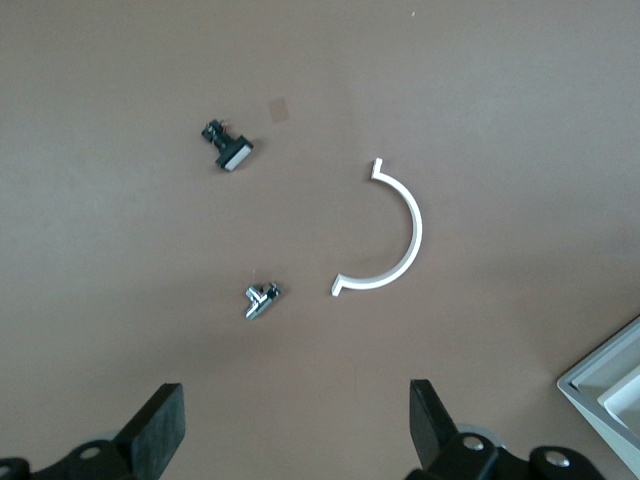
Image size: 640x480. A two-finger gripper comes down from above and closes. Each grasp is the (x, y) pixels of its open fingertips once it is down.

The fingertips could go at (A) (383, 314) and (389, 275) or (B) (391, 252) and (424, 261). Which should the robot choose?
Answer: B

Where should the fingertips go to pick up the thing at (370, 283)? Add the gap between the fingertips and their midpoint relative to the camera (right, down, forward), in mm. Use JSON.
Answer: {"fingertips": [[402, 244], [423, 251]], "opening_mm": 31, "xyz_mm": [127, 4, 546]}

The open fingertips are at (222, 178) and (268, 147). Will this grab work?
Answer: No

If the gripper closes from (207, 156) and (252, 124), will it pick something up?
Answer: Yes

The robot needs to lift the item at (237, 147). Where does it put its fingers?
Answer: [[210, 163], [236, 131]]

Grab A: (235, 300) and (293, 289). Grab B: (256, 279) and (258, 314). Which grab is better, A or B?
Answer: A

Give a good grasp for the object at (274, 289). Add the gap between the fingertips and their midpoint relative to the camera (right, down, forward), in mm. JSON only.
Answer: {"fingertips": [[243, 282], [272, 310]], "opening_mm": 57, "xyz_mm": [-93, 74, 556]}

